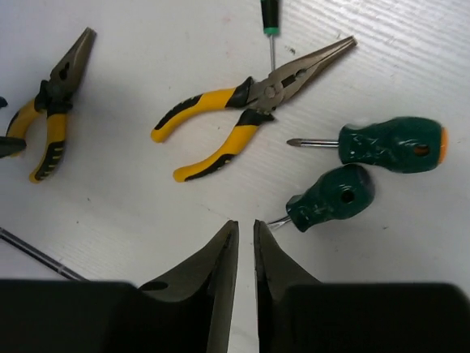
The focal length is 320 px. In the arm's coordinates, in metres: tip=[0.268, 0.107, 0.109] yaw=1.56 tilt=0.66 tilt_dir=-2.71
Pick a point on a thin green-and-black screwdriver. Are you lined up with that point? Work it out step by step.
Thin green-and-black screwdriver: at (272, 19)
Spot straight below the gripper: (293, 178)
Gap right in the image ≈ -0.015 m
Gap up in the image ≈ 0.107 m
Image right, in the arm's axes = (cos(yaw), sin(yaw)) = (cos(1.56), sin(1.56)) = (0.011, 1.000)
Image up, in the arm's axes = (-sin(yaw), cos(yaw)) = (-1.000, 0.011)
Move = gap right × image right + gap up × image up = -0.015 × (0.011, 1.000) + 0.107 × (-1.000, 0.011) = (-0.107, -0.014) m
Target = tip + move = (0.268, 0.107) + (-0.107, -0.014) = (0.161, 0.093) m
Distance to move = √((-0.107)² + (-0.014)²) = 0.108 m
Lined up (within 0.02 m)? 0.108 ≥ 0.02, so no
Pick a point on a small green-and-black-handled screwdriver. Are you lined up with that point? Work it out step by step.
Small green-and-black-handled screwdriver: at (403, 144)
Spot straight below the gripper: (293, 178)
Gap right in the image ≈ 0.071 m
Gap up in the image ≈ 0.035 m
Image right, in the arm's axes = (cos(yaw), sin(yaw)) = (cos(1.56), sin(1.56)) = (0.011, 1.000)
Image up, in the arm's axes = (-sin(yaw), cos(yaw)) = (-1.000, 0.011)
Move = gap right × image right + gap up × image up = 0.071 × (0.011, 1.000) + 0.035 × (-1.000, 0.011) = (-0.034, 0.071) m
Target = tip + move = (0.268, 0.107) + (-0.034, 0.071) = (0.234, 0.178) m
Distance to move = √((-0.034)² + 0.071²) = 0.079 m
Lined up (within 0.02 m)? 0.079 ≥ 0.02, so no
